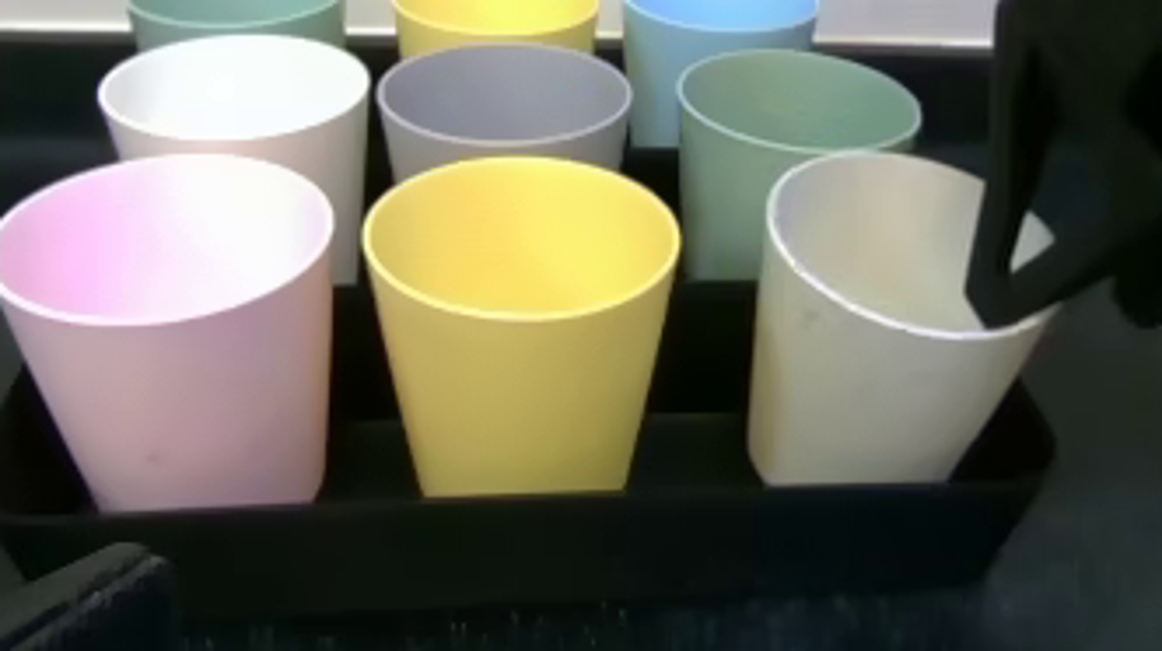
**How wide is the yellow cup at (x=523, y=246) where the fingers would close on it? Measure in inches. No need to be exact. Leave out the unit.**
3

